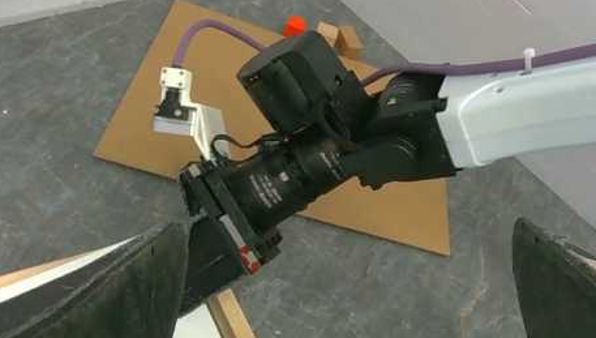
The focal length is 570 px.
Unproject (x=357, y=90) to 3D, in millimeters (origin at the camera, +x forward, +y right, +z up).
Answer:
(427, 47, 59)

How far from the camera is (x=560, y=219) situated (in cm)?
74.5

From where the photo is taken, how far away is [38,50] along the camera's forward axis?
2.199 feet

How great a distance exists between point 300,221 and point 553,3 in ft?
1.464

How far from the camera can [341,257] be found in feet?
1.985

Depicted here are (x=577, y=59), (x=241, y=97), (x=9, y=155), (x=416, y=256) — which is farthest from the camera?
(x=241, y=97)

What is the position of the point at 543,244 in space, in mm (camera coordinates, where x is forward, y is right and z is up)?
(119, 54, -17)

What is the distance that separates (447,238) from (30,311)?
61.5 centimetres

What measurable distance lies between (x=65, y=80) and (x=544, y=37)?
23.90 inches

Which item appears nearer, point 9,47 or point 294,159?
point 294,159

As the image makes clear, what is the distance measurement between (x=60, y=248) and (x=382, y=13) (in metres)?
0.629

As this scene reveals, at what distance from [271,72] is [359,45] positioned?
44.6cm

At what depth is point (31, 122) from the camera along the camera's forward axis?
60.5cm

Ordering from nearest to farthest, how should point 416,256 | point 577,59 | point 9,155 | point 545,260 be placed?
point 545,260
point 577,59
point 9,155
point 416,256

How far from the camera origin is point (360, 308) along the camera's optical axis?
1.878 ft

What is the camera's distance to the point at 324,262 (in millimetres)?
595

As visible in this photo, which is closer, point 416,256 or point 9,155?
point 9,155

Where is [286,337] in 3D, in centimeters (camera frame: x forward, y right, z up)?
(53.2, -1.0, -15.7)

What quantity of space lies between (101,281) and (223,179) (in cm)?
34.0

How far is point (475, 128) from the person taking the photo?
1.186 ft

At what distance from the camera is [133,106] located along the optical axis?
2.143ft

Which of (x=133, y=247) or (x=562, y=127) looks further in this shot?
(x=562, y=127)

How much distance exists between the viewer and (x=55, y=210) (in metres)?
0.550
